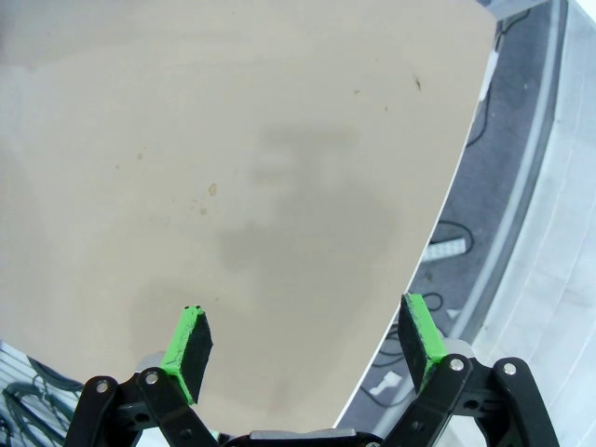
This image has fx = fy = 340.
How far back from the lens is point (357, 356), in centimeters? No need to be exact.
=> 37
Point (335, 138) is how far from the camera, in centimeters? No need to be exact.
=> 31
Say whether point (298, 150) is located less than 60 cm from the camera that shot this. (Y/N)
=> Y
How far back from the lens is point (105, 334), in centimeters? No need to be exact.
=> 33
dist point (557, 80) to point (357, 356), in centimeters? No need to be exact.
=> 157
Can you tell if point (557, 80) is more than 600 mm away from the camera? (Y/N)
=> Y
